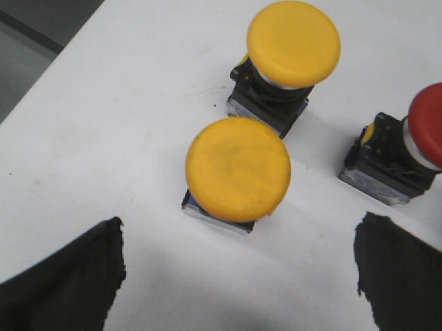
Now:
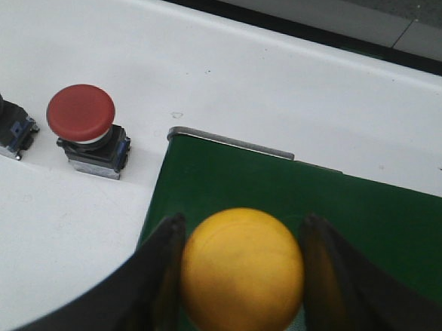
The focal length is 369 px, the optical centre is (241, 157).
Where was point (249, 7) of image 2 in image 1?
out of view
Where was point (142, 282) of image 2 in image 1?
on the gripper
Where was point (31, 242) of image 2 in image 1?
[279, 259]
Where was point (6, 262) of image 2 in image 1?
[248, 278]
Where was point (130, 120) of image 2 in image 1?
hidden
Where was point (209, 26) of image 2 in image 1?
out of view
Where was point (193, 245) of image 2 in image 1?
moved
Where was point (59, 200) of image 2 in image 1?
[314, 212]
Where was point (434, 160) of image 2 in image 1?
out of view
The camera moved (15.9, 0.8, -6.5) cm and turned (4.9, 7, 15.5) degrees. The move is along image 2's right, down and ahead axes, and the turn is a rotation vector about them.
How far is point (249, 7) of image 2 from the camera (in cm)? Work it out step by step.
Match in image 1: out of view, so can't triangulate
Depth by eye ≈ 36.2 cm
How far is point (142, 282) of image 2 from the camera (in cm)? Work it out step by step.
Match in image 1: it moves with the camera, so can't triangulate
Depth by eye ≈ 7.9 cm
